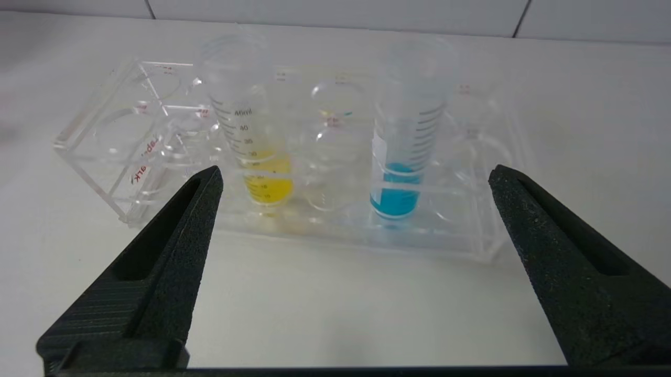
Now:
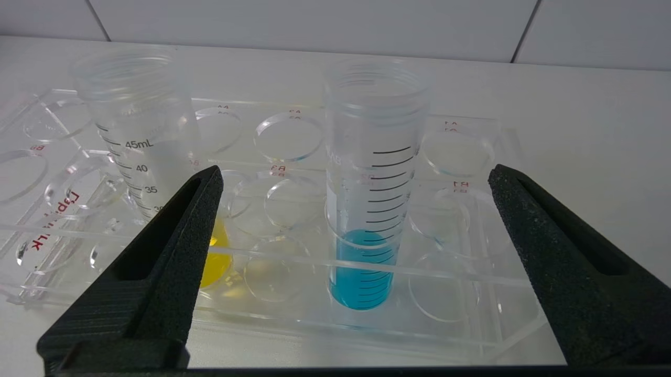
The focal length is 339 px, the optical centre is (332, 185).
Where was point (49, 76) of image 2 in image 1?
[126, 48]
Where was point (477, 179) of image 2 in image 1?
[485, 127]
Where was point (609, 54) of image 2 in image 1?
[600, 29]
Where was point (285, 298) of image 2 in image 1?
[339, 207]
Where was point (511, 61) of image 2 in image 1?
[513, 35]
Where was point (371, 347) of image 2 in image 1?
[403, 239]
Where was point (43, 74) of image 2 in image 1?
[121, 47]
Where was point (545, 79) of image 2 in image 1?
[544, 51]
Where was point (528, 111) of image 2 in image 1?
[527, 77]
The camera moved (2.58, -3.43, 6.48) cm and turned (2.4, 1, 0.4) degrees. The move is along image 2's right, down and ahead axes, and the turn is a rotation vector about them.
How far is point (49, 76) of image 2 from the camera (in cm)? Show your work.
Match in image 1: (126, 48)
Lens distortion: small
With the camera's turn undone = (126, 48) rotated by (-2.4, -1, -0.4) degrees = (120, 64)
Disparity in x = 120 - 49 = 71 px
Pixels from centre = 120 - 332 = -212 px
Depth = (focal length * move right - pixels from centre * move ahead) / disparity = (339 * 2.58 - (-212) * 6.48) / 71 = (874.62 - (-1373.76)) / 71 = 2248.38 / 71 = 31.7 cm
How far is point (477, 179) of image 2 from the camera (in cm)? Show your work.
Match in image 1: (485, 127)
Lens distortion: small
With the camera's turn undone = (485, 127) rotated by (-2.4, -1, -0.4) degrees = (477, 141)
Disparity in y = 141 - 179 = -38 px
Pixels from centre = 141 - 185 = -44 px
Depth = (focal length * move down - pixels from centre * move ahead) / disparity = (339 * (-3.43) - (-44) * 6.48) / (-38) = (-1162.77 - (-285.12)) / (-38) = -877.65 / (-38) = 23.1 cm
